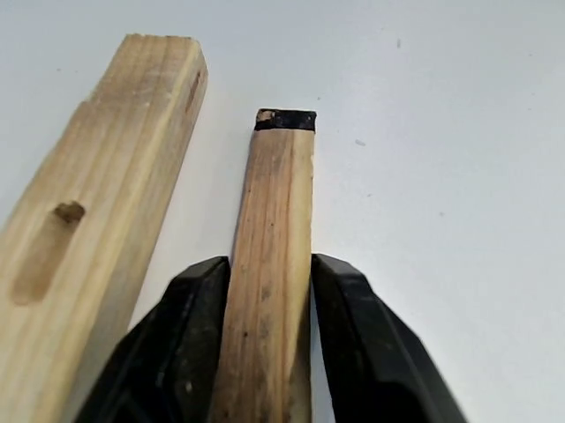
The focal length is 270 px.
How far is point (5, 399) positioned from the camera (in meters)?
0.064

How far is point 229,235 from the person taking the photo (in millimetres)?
109

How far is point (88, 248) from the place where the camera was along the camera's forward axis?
81 millimetres

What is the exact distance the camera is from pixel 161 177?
4.08 inches

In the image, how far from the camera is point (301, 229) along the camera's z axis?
0.095 metres

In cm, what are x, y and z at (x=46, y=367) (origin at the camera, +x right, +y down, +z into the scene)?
(-5.9, 3.3, 6.7)

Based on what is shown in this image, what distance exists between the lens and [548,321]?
0.093m

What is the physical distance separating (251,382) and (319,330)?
29 mm

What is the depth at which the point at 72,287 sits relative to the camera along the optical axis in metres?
0.076

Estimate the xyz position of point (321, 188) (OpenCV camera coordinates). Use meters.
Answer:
(0.019, -0.021, 0.116)

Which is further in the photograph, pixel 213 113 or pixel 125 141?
pixel 213 113

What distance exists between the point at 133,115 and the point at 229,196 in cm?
4.7

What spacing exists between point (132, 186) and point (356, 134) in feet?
0.324

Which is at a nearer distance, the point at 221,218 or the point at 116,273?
the point at 116,273

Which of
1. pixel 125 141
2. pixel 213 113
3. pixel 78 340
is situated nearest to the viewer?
pixel 78 340

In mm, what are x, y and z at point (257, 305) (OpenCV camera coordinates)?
(-6, 22, 83)

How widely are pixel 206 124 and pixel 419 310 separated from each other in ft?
0.406

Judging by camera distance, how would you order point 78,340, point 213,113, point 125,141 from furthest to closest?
point 213,113, point 125,141, point 78,340

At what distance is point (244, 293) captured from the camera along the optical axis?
3.35 inches

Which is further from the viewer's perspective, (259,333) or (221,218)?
(221,218)

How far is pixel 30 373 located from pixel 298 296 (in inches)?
2.89

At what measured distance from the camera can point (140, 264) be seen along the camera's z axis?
0.095 meters

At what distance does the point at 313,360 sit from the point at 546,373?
0.077 meters
